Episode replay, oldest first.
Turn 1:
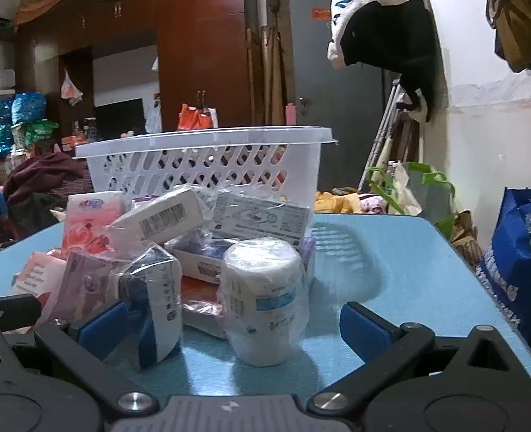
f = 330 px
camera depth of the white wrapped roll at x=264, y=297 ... 0.160 meters
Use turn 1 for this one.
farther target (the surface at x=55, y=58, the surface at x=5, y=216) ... the surface at x=55, y=58
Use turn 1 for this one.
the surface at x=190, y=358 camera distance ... 0.192 meters
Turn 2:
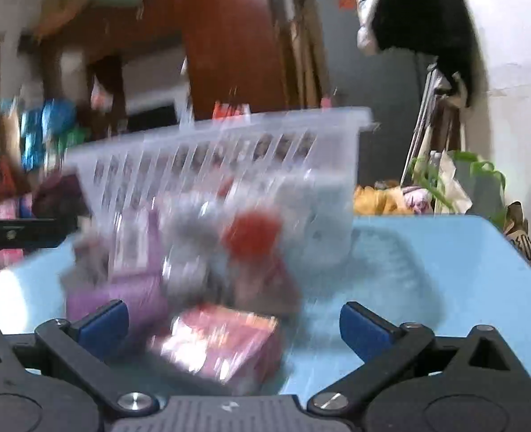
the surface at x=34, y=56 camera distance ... 2.925 meters
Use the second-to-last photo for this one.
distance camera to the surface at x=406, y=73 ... 1.230 meters
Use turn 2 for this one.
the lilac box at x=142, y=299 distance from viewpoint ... 0.170 meters
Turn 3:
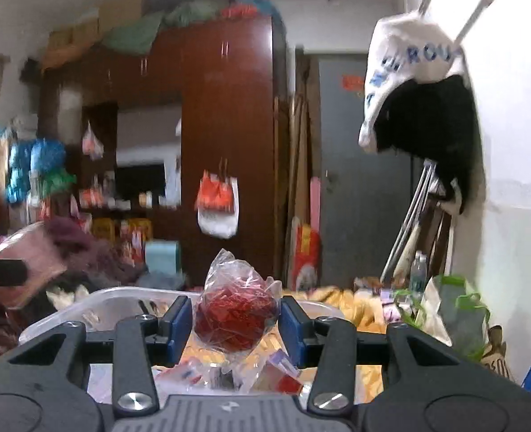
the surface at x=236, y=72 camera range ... 2.450 meters
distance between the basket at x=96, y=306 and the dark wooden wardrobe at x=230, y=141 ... 2.292 meters
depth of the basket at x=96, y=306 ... 0.341 meters
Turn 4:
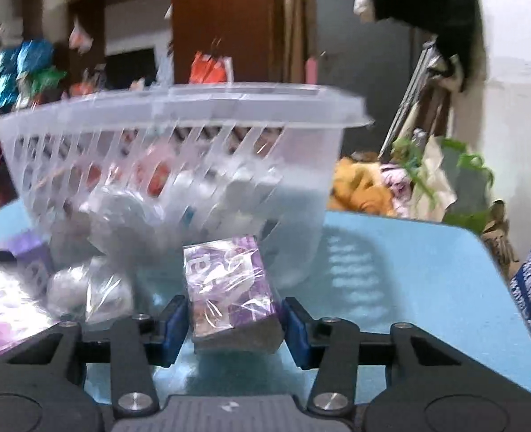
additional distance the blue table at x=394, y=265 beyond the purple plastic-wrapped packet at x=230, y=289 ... 0.126 meters
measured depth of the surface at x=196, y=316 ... 0.120 meters
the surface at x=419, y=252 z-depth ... 0.275 meters
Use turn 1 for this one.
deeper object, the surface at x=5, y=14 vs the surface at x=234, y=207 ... the surface at x=5, y=14
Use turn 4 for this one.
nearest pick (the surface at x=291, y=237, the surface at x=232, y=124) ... the surface at x=232, y=124
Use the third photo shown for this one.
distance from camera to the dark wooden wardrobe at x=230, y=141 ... 2.528 meters
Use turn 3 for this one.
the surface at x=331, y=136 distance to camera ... 2.647 meters
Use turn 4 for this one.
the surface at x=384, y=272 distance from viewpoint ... 0.247 meters
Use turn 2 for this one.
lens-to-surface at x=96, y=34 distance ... 2.627 meters
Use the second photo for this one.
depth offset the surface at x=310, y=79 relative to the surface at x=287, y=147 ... 2.408 meters
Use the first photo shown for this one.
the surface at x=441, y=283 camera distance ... 0.273 meters
